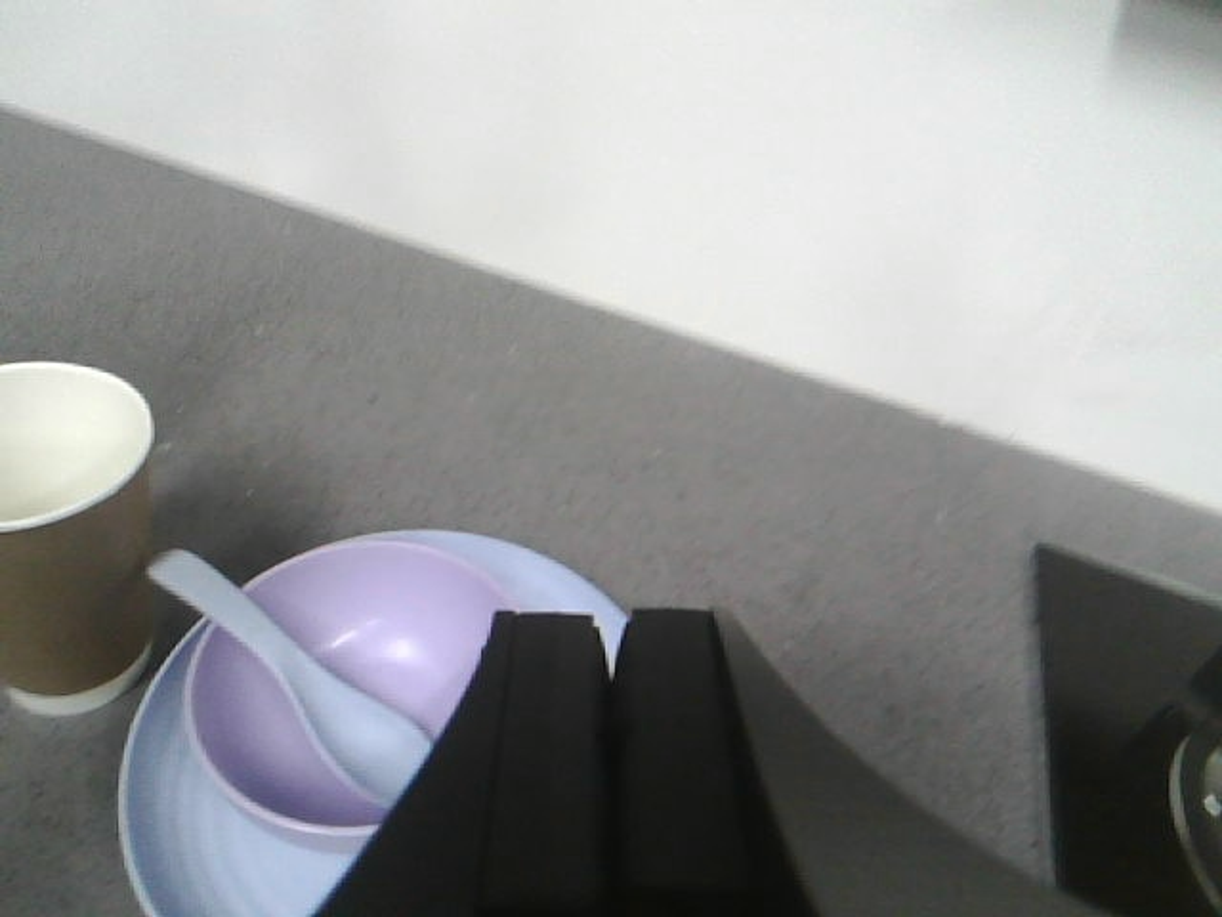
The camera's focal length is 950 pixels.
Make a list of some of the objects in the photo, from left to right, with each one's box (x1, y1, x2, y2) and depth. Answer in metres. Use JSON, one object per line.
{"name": "brown and white cup", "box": [0, 361, 155, 714], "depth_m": 0.367}
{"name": "light blue plate", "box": [118, 531, 626, 917], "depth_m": 0.362}
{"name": "light blue spoon", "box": [149, 550, 432, 808], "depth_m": 0.403}
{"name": "purple bowl", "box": [185, 541, 510, 850], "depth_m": 0.434}

